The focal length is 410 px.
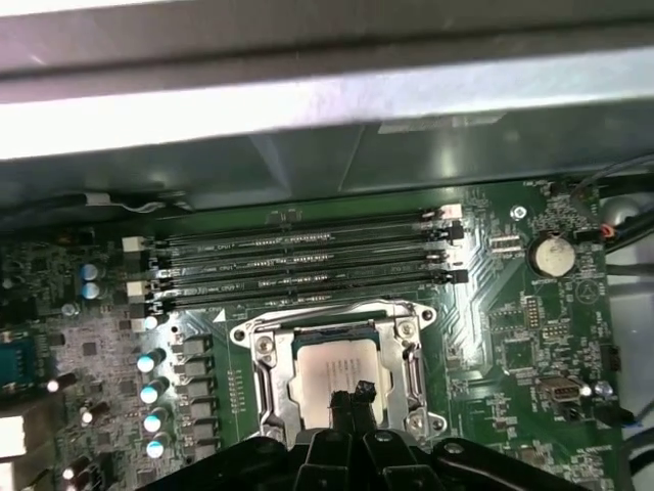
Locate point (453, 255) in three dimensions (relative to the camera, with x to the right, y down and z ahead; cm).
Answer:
(6.0, 0.2, 19.0)

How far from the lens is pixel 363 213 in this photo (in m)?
0.204

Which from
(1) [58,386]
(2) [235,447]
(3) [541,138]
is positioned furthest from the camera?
(1) [58,386]

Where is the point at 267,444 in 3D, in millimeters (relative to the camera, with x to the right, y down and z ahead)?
(-15, 50, 105)

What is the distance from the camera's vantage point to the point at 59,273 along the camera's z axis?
0.201 m

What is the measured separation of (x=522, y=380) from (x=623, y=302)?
7.8 centimetres

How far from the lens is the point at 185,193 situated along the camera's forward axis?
0.171m

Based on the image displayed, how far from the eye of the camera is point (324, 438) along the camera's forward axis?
0.109 m

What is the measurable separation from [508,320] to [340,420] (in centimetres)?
11.8

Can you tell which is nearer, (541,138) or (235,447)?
(235,447)

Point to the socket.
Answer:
(341, 373)

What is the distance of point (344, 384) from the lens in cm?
19.6

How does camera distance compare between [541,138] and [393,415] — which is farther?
[393,415]

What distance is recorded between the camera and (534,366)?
20.8 cm

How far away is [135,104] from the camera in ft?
0.174

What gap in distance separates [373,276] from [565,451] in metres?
0.136

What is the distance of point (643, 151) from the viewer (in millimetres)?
169
